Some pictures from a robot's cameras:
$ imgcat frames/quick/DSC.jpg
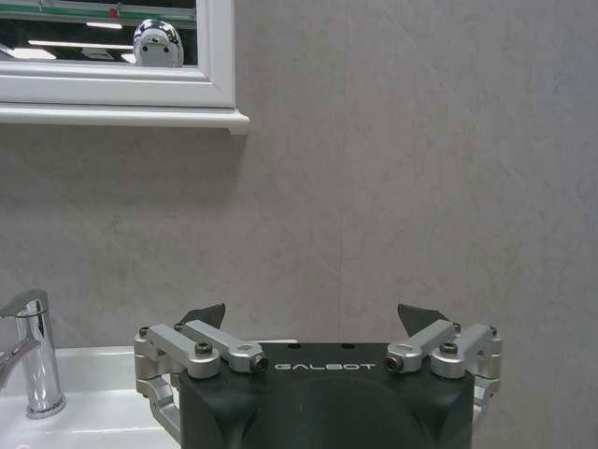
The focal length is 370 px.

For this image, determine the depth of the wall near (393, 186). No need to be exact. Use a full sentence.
The wall near (393, 186) appears at a camera distance of 0.65 m.

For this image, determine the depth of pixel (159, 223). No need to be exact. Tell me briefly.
The camera sees pixel (159, 223) at a depth of 0.61 m.

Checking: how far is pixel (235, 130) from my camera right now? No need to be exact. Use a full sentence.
Relative to the camera, pixel (235, 130) sits at a depth of 0.57 m.

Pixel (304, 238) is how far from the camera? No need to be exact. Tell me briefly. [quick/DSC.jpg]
Along the camera's viewing axis, pixel (304, 238) is 0.64 m out.

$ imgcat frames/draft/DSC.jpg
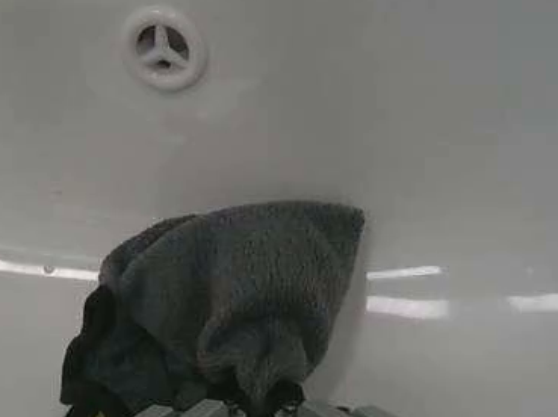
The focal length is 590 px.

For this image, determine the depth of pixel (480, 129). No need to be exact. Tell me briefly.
In camera coordinates, pixel (480, 129) has a depth of 0.19 m.

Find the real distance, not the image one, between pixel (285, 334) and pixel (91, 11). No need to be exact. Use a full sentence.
Measured point to point, pixel (285, 334) and pixel (91, 11) are 0.12 m apart.

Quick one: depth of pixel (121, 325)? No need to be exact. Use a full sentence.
The estimated depth of pixel (121, 325) from the camera is 0.19 m.

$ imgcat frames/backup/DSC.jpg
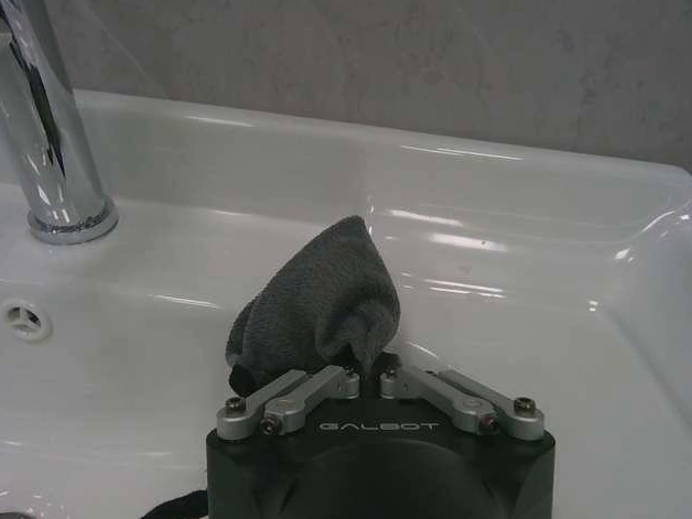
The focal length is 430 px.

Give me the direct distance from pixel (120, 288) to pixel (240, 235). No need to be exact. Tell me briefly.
The straight-line distance between pixel (120, 288) and pixel (240, 235) is 0.08 m.

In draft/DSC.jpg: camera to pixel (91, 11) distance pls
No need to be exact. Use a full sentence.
From where the picture was taken, pixel (91, 11) is about 0.19 m away.

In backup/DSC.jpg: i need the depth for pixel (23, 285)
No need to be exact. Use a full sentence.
The distance between the camera and pixel (23, 285) comes out to 0.24 m.

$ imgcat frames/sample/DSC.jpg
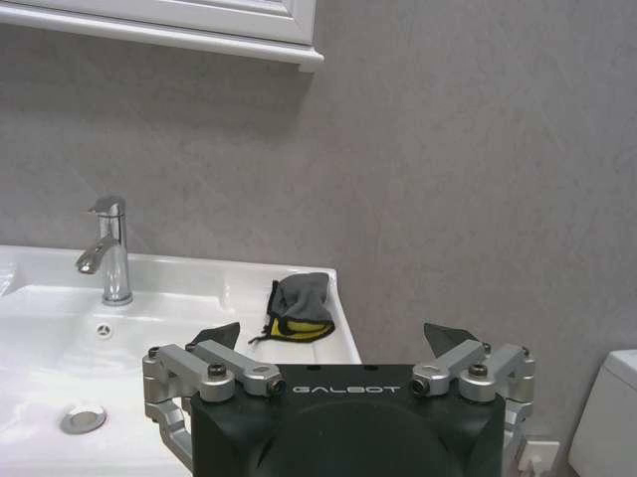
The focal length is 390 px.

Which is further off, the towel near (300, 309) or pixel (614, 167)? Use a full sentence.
Depth comparison of the towel near (300, 309) and pixel (614, 167): the farther is pixel (614, 167).

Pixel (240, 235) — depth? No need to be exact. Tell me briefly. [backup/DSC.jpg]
Measured from the camera, pixel (240, 235) is 0.29 m away.

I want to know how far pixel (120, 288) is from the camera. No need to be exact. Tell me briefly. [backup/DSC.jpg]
The camera sees pixel (120, 288) at a depth of 0.24 m.

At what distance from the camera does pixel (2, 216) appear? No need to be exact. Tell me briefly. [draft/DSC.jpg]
The z-distance from the camera to pixel (2, 216) is 0.23 m.

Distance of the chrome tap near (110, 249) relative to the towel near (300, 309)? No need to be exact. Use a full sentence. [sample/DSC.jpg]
Taking depth into account, the towel near (300, 309) and the chrome tap near (110, 249) are 0.33 m apart.

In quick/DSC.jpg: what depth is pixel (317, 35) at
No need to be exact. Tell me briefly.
The distance from the camera to pixel (317, 35) is 0.59 m.

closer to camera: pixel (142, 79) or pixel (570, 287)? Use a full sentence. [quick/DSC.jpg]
Comparing how far pixel (142, 79) and pixel (570, 287) are from the camera, the nearer is pixel (142, 79).

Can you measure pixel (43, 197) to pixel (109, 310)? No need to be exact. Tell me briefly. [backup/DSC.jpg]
The Euclidean distance from pixel (43, 197) to pixel (109, 310) measures 0.08 m.

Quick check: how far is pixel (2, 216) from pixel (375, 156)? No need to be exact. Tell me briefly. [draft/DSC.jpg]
The Euclidean distance from pixel (2, 216) to pixel (375, 156) measures 0.15 m.

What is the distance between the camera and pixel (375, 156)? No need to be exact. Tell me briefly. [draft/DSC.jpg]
The range from the camera to pixel (375, 156) is 0.20 m.

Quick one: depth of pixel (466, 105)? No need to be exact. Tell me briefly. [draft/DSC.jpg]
Along the camera's viewing axis, pixel (466, 105) is 0.19 m out.

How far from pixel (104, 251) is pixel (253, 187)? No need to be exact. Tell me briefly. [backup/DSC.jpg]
Pixel (253, 187) and pixel (104, 251) are 0.10 m apart.

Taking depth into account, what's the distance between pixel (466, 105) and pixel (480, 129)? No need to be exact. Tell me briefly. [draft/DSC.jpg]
Between pixel (466, 105) and pixel (480, 129), the distance is 0.01 m.

